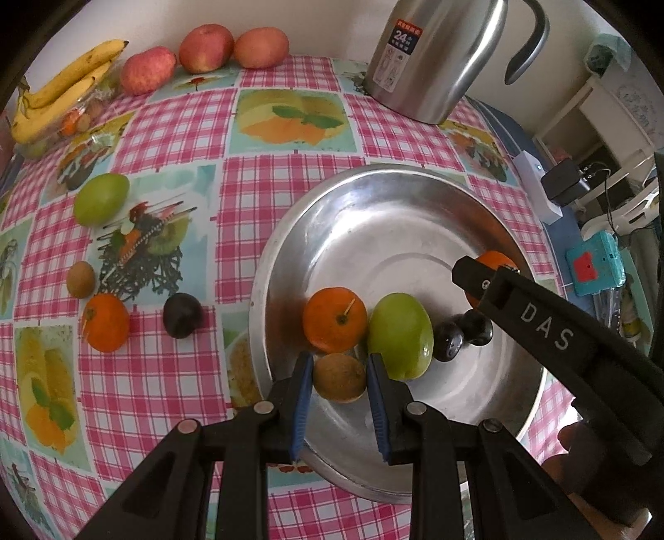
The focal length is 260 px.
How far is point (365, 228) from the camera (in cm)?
18.3
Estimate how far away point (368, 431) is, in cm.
14.6
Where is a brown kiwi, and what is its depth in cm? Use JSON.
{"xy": [339, 377], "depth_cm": 10.8}
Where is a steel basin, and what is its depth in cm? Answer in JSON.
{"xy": [374, 216], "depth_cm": 18.5}
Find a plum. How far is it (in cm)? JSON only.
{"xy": [181, 315], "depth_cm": 12.4}
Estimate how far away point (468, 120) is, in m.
0.30
